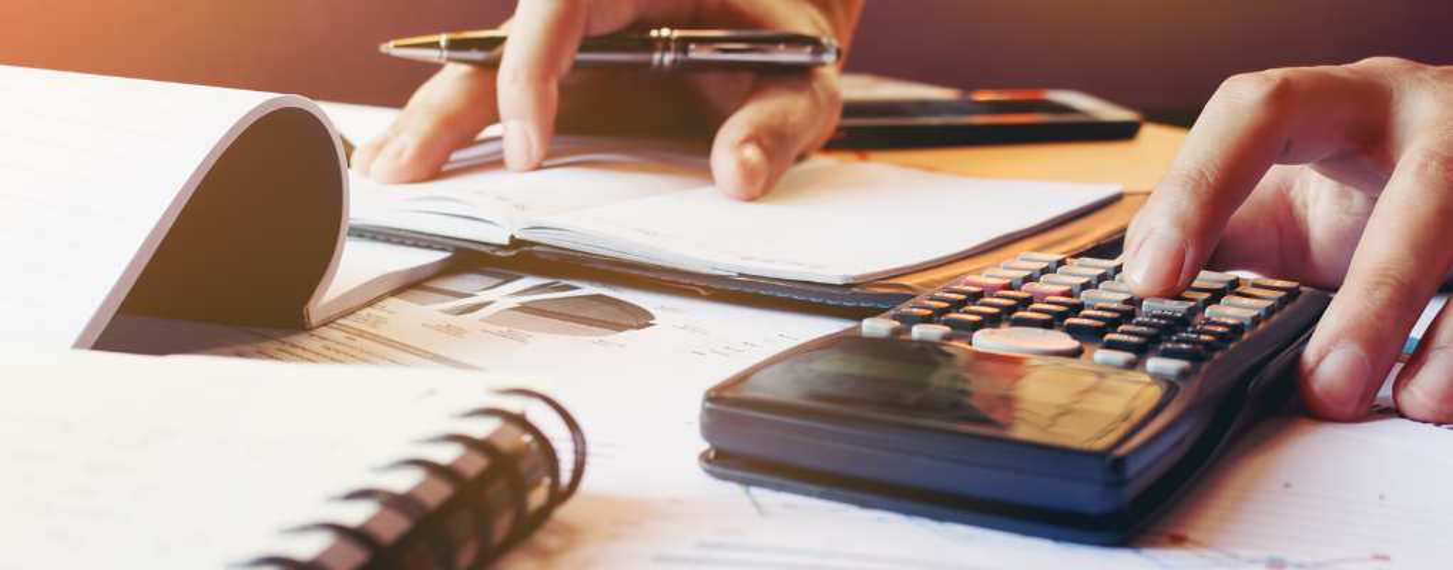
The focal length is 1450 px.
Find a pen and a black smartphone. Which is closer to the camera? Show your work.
Pen: pixel (641, 50), depth: about 43.1 cm
Black smartphone: pixel (982, 121), depth: about 55.6 cm
Comparison: 43.1 < 55.6
Closer to the camera: pen
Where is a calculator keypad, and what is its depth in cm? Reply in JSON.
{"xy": [1086, 312], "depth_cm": 25.5}
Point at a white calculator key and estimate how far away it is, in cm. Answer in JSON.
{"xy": [1027, 342], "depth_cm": 23.9}
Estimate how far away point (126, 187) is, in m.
0.244
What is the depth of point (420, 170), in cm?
39.2
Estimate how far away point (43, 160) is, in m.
0.255
